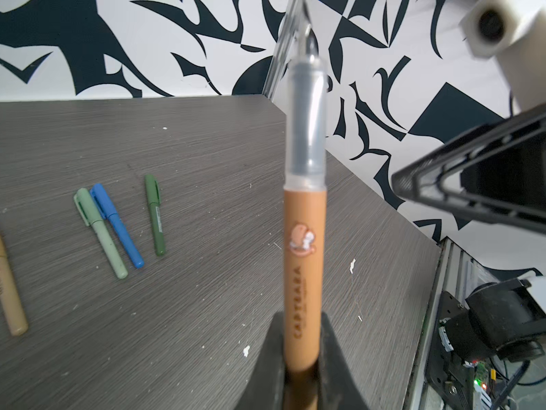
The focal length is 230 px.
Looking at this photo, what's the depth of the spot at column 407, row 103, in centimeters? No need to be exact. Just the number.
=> 56
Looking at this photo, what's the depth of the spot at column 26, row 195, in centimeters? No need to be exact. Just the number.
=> 32
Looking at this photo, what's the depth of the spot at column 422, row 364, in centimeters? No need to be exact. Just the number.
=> 34
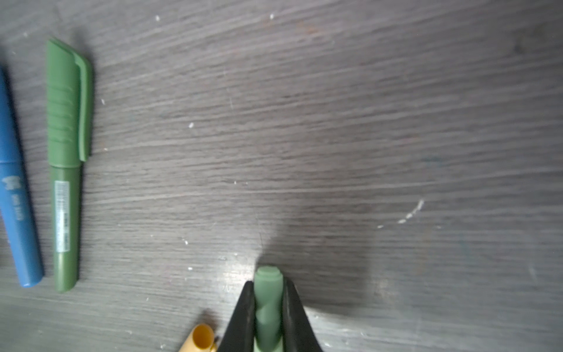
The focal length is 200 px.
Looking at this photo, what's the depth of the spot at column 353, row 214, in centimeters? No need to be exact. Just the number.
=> 8
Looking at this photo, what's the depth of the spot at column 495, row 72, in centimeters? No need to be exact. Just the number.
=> 7
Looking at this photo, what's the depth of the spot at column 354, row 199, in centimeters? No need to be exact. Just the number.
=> 8
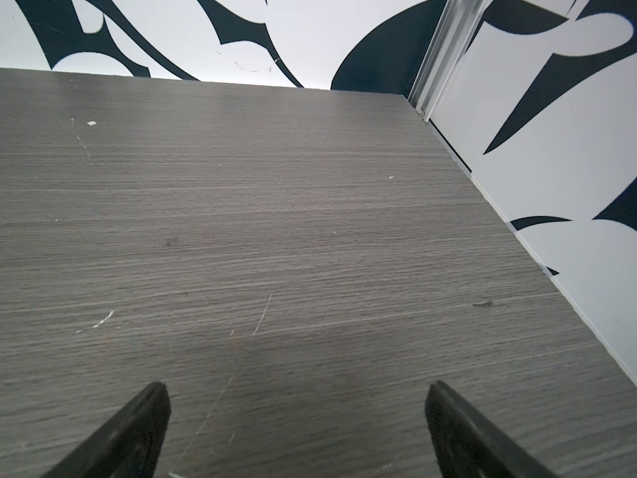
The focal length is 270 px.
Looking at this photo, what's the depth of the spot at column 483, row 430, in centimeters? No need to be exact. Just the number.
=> 7
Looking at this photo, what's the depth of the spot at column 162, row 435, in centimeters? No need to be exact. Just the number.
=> 9
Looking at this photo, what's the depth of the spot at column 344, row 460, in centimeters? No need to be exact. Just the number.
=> 13
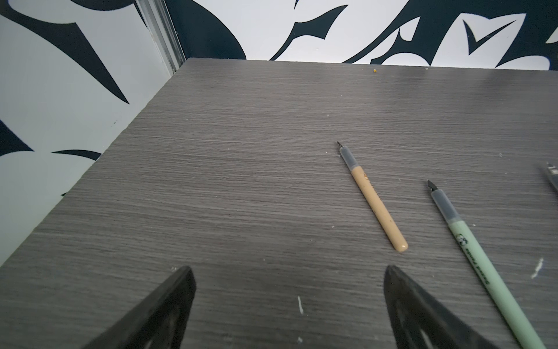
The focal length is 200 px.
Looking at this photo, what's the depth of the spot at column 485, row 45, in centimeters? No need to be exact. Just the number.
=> 37
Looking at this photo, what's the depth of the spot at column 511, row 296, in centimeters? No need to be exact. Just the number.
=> 13
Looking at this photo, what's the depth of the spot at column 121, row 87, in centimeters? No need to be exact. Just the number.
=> 33
